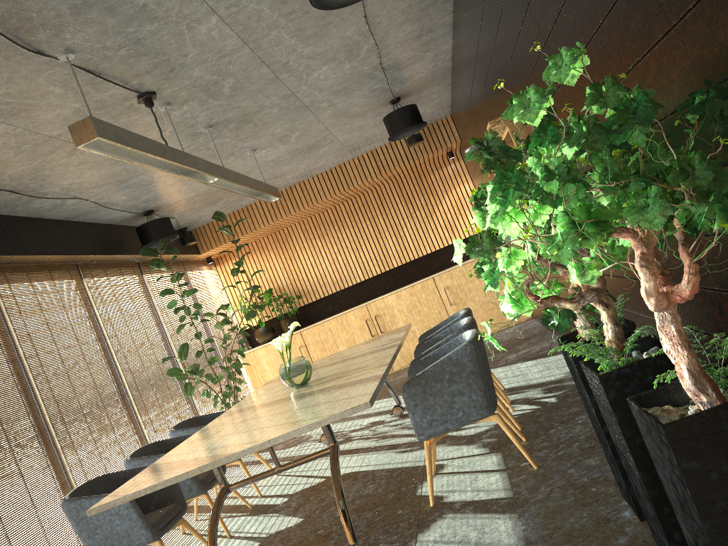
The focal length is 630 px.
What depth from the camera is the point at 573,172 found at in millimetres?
1636

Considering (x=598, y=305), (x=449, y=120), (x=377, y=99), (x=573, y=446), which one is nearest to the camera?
(x=598, y=305)

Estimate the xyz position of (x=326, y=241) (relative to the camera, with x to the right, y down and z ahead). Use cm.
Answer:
(-67, -57, 1134)

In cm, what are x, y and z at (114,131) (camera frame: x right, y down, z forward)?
(-151, -85, 381)

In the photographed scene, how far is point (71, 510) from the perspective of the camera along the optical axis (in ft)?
14.9

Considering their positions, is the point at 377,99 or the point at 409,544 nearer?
the point at 409,544

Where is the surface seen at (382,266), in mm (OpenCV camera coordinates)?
(323, -108, 11229)

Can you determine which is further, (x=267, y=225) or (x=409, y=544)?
(x=267, y=225)

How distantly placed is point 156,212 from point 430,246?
4793 mm

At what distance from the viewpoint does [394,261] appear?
36.7 ft

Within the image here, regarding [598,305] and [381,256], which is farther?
[381,256]

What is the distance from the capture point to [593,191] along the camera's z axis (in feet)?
6.77

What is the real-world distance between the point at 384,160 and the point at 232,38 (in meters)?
5.73

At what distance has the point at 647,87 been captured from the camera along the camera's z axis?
2.23 meters

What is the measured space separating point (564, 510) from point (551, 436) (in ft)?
4.02

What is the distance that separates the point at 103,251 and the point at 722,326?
22.5 ft

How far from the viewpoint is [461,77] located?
685 centimetres

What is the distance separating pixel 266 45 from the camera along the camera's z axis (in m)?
4.77

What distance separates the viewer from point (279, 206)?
33.7ft

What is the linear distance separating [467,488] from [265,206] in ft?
22.8

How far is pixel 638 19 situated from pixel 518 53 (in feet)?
6.16

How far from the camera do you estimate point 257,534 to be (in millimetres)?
5086

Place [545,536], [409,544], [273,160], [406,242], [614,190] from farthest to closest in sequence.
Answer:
[406,242], [273,160], [409,544], [545,536], [614,190]
